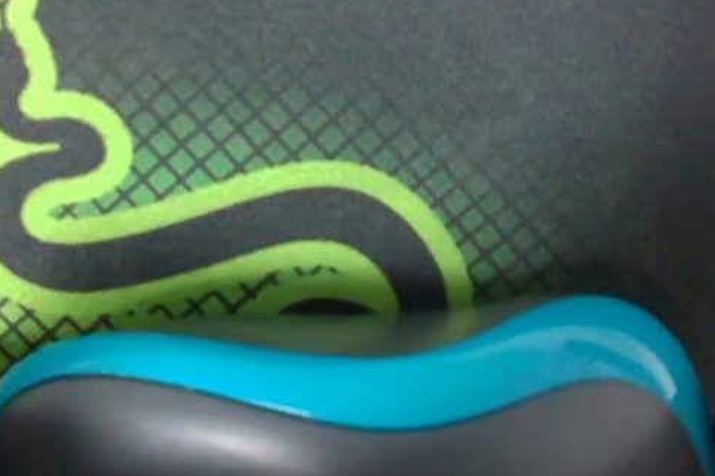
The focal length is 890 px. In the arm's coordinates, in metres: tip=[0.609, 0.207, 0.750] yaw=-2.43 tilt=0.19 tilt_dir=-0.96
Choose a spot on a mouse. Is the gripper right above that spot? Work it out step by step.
Mouse: at (347, 444)
Going straight down, the gripper lands at: (335, 429)
Offset right in the image ≈ 0.000 m
Offset up in the image ≈ 0.011 m
Image right, in the arm's axes = (cos(yaw), sin(yaw)) = (cos(-2.43), sin(-2.43)) = (-0.757, -0.653)
Image up, in the arm's axes = (-sin(yaw), cos(yaw)) = (0.653, -0.757)
Move = offset right * image right + offset up * image up = 0.000 * (-0.757, -0.653) + 0.011 * (0.653, -0.757) = (0.007, -0.008) m
Goal = tip + move = (0.609, 0.207) + (0.007, -0.008) = (0.616, 0.199) m
Distance to move = sqrt(0.007^2 + (-0.008)^2) = 0.011 m
Lined up (within 0.02 m)? 0.011 < 0.02, so yes
